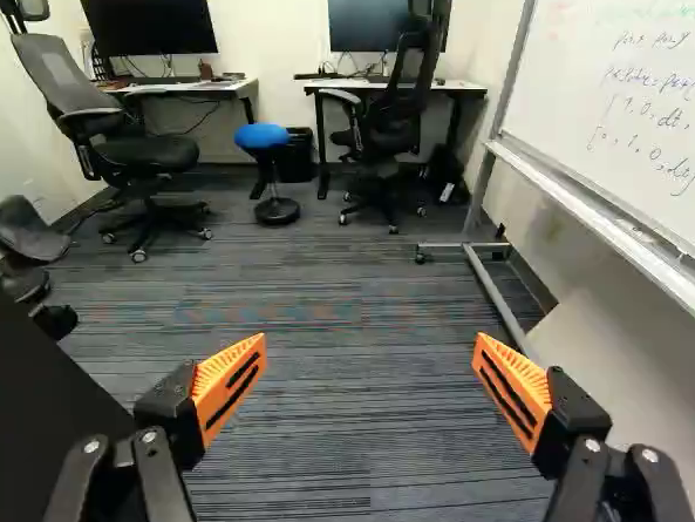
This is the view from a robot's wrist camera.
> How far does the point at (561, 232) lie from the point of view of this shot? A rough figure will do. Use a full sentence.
The estimated depth of the point at (561, 232) from the camera is 48 inches.
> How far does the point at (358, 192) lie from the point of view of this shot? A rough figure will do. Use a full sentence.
The estimated depth of the point at (358, 192) from the camera is 89 inches.
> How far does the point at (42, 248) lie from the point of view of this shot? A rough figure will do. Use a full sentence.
The estimated depth of the point at (42, 248) from the camera is 68 inches.
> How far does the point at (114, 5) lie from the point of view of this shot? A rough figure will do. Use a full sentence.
The estimated depth of the point at (114, 5) from the camera is 75 inches.
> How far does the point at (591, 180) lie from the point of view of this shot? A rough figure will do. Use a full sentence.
The estimated depth of the point at (591, 180) from the camera is 29 inches.
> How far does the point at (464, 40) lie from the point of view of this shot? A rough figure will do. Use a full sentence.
The estimated depth of the point at (464, 40) from the camera is 87 inches.
